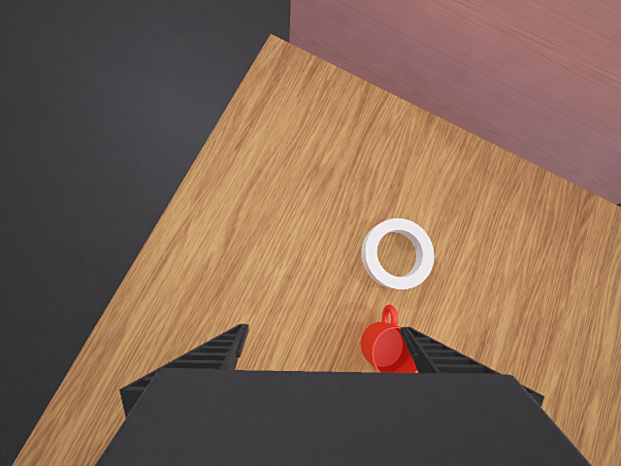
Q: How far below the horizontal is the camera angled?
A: approximately 79 degrees
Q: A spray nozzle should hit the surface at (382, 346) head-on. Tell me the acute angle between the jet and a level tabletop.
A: approximately 90 degrees
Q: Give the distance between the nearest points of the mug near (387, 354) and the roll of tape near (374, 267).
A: approximately 1.0 in
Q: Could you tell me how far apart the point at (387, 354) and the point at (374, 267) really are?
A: approximately 5.4 in
